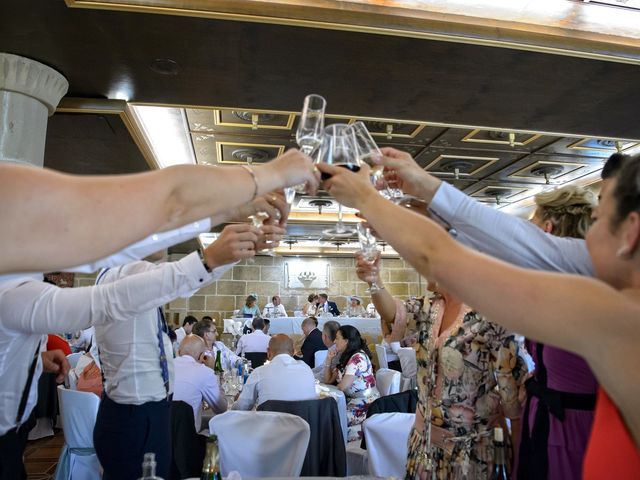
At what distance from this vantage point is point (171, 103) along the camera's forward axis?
410 cm

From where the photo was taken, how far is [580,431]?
1319 millimetres

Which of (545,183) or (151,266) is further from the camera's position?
(545,183)

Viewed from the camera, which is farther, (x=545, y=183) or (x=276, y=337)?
(x=545, y=183)

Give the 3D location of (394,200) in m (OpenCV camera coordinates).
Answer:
(0.24, -0.13, 1.49)

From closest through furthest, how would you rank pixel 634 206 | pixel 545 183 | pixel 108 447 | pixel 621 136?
1. pixel 634 206
2. pixel 108 447
3. pixel 621 136
4. pixel 545 183

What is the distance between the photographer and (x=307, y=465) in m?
2.89

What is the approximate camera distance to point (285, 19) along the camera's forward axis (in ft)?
9.49

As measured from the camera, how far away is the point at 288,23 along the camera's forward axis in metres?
2.92

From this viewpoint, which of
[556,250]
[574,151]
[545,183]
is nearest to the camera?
[556,250]

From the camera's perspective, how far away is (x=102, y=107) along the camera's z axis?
399 centimetres

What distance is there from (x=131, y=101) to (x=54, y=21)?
4.02 feet

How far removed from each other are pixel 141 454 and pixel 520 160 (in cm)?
609

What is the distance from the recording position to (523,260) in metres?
1.21

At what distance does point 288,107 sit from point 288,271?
1214 centimetres

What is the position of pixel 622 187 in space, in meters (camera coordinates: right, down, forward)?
(0.56, -0.10, 0.85)

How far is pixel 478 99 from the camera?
3965 mm

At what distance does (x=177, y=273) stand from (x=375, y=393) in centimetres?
284

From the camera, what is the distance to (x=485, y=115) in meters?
4.32

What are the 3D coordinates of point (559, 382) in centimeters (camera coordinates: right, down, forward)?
(71, 42, 136)

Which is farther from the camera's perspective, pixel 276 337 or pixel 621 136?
pixel 621 136

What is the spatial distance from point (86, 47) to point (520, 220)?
10.3ft

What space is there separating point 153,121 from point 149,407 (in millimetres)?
3788
